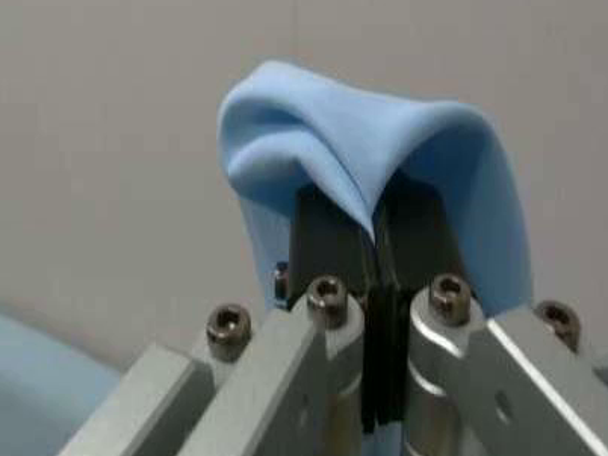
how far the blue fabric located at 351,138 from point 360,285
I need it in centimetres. 3.2 cm.
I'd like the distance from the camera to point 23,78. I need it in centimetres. 88.5 cm.
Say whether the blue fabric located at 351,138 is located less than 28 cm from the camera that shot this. Yes.
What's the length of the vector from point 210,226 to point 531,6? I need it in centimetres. 48.8 cm.
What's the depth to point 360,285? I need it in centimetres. 10.0 cm.
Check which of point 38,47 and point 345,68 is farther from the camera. Point 38,47.
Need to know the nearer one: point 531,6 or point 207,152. Point 531,6.
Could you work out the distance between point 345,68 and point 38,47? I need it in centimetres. 58.5 cm.
